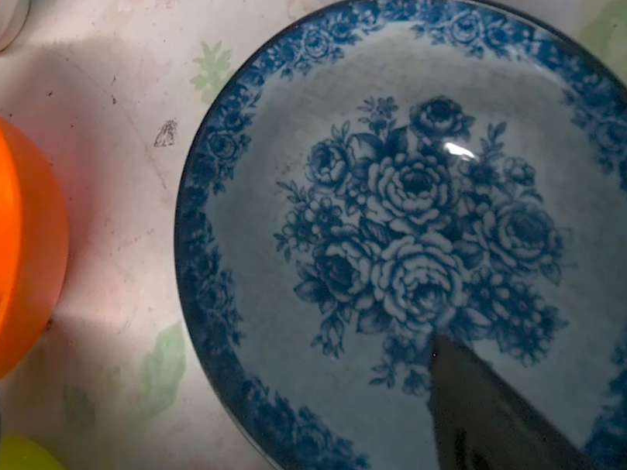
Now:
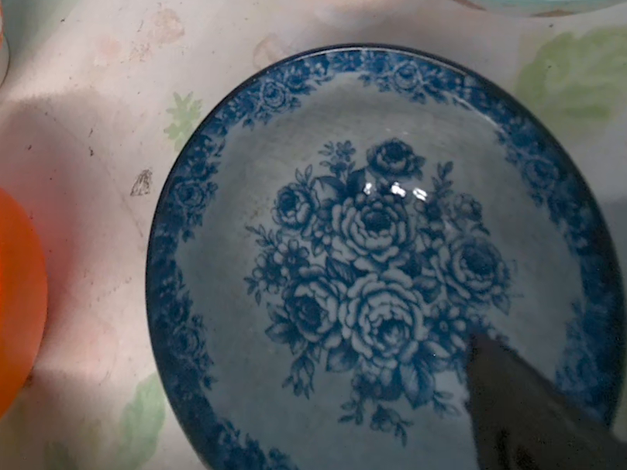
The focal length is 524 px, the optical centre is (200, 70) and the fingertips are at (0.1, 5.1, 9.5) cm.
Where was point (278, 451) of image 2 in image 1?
[308, 411]
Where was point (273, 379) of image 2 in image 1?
[302, 337]
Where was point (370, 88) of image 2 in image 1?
[422, 40]
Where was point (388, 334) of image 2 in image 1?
[424, 299]
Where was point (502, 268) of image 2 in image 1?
[554, 236]
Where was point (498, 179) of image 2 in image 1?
[558, 142]
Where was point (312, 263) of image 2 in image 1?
[345, 222]
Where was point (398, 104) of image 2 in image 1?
[452, 58]
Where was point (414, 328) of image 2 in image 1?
[452, 294]
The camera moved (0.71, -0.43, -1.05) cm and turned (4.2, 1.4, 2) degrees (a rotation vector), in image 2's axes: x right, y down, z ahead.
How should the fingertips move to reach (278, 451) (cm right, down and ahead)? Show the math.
Same point in image 1: (308, 411)
Lens distortion: small
Without the rotation = (308, 411) rotated by (-4.2, -1.4, -2) degrees = (313, 462)
Disparity in x = 313 - 278 = 35 px
Pixels from centre = 313 - 200 = 113 px
Depth = (focal length · move right - pixels from centre · move ahead) / disparity = (524 · 0.71 - 113 · (-1.05)) / 35 = (372.04 - (-118.65)) / 35 = 490.69 / 35 = 14.0 cm
Right of the camera ≈ 2.1 cm
Down from the camera ≈ 9.5 cm
From the fingertips = (right, down, depth) - fingertips = (2.1, 9.5, 14.0) - (0.1, 5.1, 9.5) = (2.0, 4.4, 4.5) cm
Between the fingers? no
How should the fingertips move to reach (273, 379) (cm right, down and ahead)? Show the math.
Same point in image 1: (302, 337)
Lens distortion: small
Without the rotation = (302, 337) rotated by (-4.2, -1.4, -2) degrees = (303, 382)
Disparity in x = 303 - 273 = 30 px
Pixels from centre = 303 - 200 = 103 px
Depth = (focal length · move right - pixels from centre · move ahead) / disparity = (524 · 0.71 - 103 · (-1.05)) / 30 = (372.04 - (-108.15)) / 30 = 480.19 / 30 = 16.0 cm
Right of the camera ≈ 2.2 cm
Down from the camera ≈ 8.8 cm
From the fingertips = (right, down, depth) - fingertips = (2.2, 8.8, 16.0) - (0.1, 5.1, 9.5) = (2.1, 3.7, 6.5) cm
Between the fingers? no
